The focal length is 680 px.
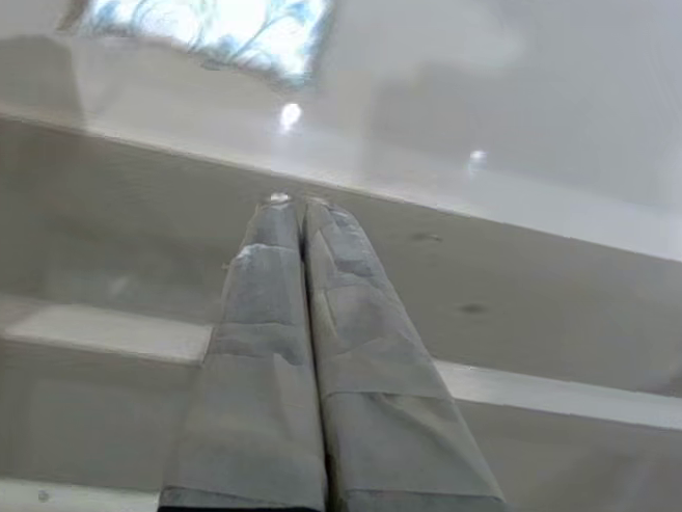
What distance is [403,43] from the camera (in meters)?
0.361

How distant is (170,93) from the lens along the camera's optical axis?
34.0 cm

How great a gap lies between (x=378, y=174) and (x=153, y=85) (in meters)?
0.135

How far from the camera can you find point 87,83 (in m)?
0.327

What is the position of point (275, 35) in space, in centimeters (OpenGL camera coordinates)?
(-3.4, 11.2, -34.1)

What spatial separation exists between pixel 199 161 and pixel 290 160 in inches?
1.99

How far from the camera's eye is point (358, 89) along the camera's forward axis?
36.6 cm

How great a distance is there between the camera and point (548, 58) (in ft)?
1.273

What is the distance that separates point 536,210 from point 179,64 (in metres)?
0.230

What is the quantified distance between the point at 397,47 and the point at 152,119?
5.27 inches

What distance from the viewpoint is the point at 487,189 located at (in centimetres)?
41.4

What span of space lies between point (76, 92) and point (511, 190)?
0.833 feet

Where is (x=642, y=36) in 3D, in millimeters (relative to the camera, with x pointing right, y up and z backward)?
(163, 121, -398)

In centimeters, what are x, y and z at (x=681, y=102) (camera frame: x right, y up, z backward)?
(19.5, 9.0, -42.4)

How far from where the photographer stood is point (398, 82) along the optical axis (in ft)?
1.213

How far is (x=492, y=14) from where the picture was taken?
36.8 cm

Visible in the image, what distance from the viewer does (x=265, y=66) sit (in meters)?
0.347

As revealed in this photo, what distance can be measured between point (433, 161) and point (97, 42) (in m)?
0.195
